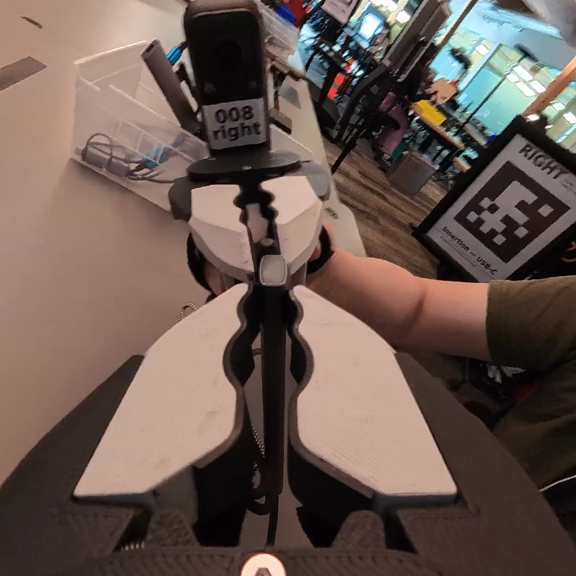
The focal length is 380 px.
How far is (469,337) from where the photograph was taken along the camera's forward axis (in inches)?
17.48

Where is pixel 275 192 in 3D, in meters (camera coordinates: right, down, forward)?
(-0.007, -0.048, 0.200)

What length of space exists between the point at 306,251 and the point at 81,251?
0.274m

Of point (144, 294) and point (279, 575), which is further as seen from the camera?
point (144, 294)

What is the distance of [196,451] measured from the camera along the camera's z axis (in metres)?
0.068

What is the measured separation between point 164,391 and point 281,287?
0.061m

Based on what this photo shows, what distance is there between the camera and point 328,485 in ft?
0.215

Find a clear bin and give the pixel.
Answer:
[116, 117]

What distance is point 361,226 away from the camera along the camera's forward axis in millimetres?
2986

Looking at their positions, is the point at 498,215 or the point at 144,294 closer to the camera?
the point at 144,294

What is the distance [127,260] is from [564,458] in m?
0.489

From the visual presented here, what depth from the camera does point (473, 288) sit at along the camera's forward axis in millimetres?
459

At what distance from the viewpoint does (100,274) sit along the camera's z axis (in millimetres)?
344

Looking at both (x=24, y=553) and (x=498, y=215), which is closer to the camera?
(x=24, y=553)

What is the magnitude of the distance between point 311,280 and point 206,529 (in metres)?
0.244

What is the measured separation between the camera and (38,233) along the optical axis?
0.338 meters

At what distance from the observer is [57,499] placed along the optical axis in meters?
0.060

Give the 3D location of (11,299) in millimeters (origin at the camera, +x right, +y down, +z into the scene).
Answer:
(-208, 10, 279)
